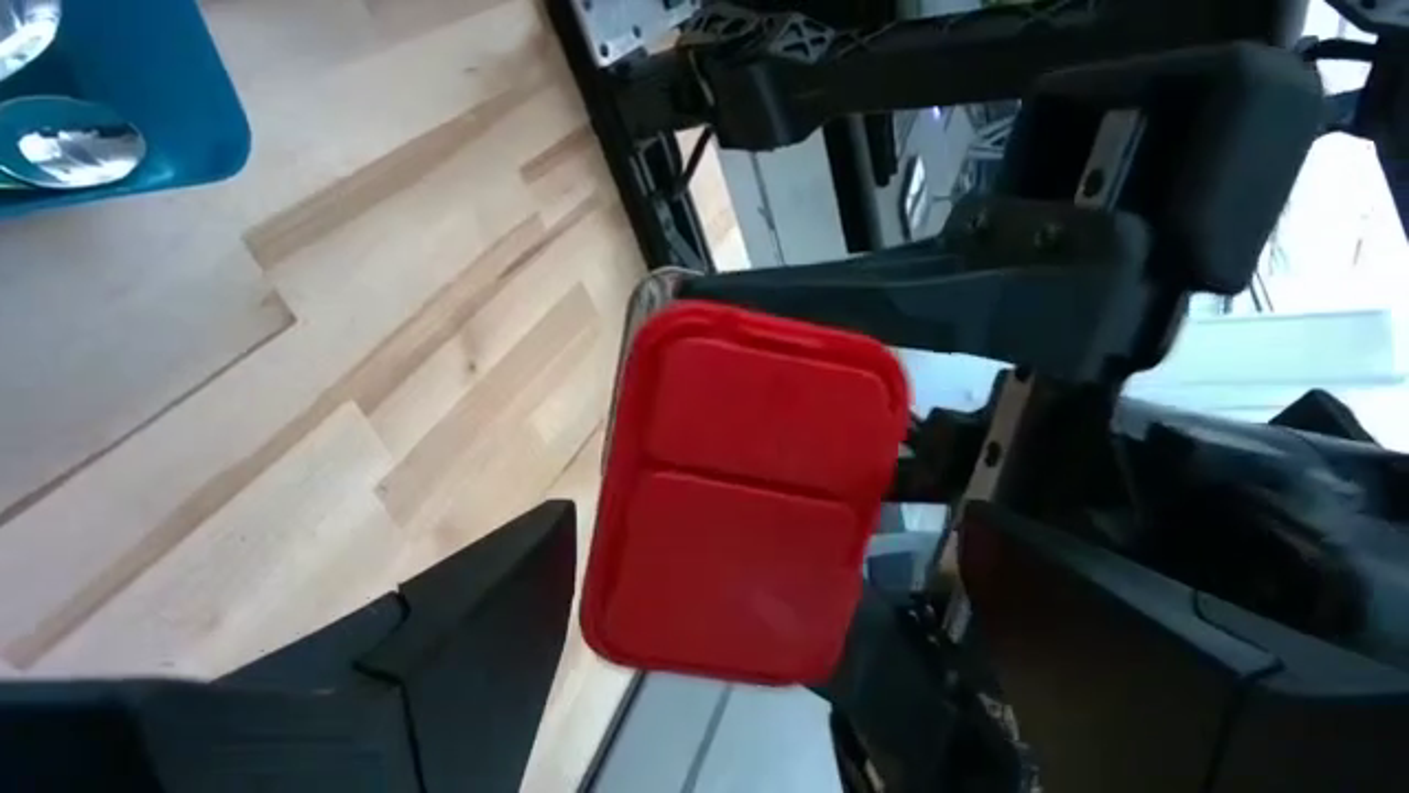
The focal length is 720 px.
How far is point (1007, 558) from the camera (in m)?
0.09
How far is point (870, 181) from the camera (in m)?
0.97
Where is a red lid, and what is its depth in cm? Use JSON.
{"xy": [740, 490], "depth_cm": 11.3}
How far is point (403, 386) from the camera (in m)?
0.38
